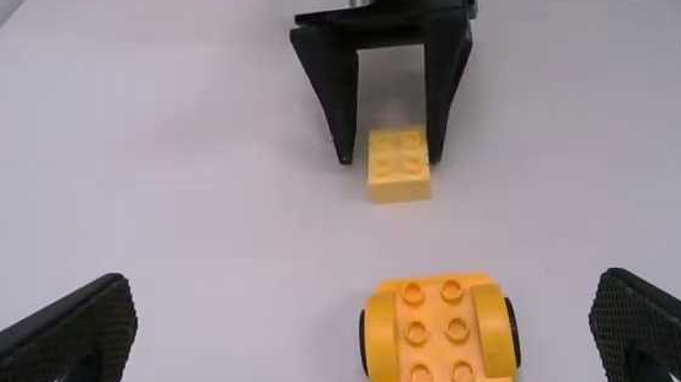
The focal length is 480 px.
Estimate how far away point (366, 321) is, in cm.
18.9
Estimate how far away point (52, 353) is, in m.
0.071
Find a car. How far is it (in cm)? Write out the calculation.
Position in the image: (438, 342)
Edge pixels: (360, 344), (518, 344)
Apparent span = 518 - 360 = 158 px
True span ~ 5.9 cm
Depth = focal length * true span / apparent span = 480 * 5.9 / 158 = 17.9 cm
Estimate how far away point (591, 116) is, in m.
0.274
